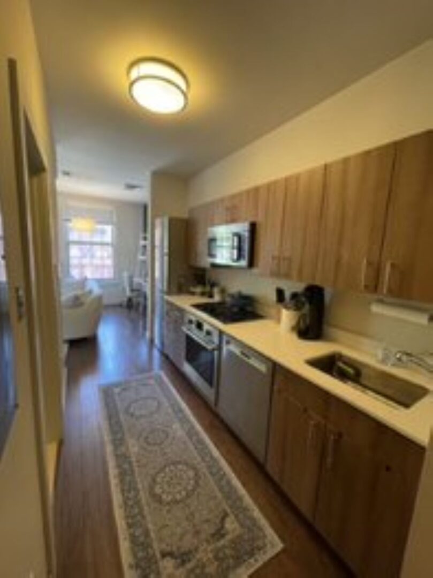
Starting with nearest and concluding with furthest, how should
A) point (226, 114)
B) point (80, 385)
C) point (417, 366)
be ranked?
point (417, 366) < point (226, 114) < point (80, 385)

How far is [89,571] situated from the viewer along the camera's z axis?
1304mm

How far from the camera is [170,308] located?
11.4ft

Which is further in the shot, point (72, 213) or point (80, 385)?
point (72, 213)

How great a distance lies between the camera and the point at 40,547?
3.61ft

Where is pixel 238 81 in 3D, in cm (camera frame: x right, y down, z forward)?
(15, -142, 188)

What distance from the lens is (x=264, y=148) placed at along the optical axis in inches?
106

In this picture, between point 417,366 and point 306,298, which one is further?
point 306,298

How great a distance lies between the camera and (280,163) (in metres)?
2.51

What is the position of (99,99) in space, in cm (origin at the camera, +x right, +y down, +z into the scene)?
(-93, -150, 218)

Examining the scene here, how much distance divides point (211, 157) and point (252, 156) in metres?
0.69

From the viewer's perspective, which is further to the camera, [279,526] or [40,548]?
[279,526]

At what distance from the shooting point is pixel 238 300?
9.87ft

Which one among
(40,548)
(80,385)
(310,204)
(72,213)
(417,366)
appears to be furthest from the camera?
(72,213)

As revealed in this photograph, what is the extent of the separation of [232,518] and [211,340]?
1245 millimetres

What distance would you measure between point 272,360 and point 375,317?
2.47 ft

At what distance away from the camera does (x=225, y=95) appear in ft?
6.74

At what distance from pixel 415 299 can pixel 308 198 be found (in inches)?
36.9

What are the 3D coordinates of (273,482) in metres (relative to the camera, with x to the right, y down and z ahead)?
(0.38, 1.30, 1.85)

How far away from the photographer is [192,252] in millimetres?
3645

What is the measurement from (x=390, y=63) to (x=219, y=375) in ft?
7.93

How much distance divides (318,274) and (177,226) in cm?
238

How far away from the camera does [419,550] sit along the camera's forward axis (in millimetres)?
850
